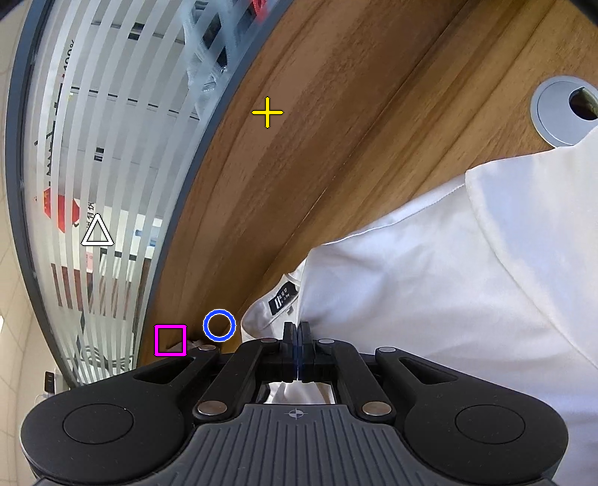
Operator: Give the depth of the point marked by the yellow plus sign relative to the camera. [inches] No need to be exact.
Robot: 8 in.
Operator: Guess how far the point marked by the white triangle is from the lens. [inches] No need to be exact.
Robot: 11 in.
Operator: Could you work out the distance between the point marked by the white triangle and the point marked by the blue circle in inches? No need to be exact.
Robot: 10 in.
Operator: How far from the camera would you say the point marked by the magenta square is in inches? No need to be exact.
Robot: 18 in.
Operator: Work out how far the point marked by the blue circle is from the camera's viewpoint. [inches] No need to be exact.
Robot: 17 in.
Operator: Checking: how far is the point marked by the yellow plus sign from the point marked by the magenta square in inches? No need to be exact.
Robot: 16 in.
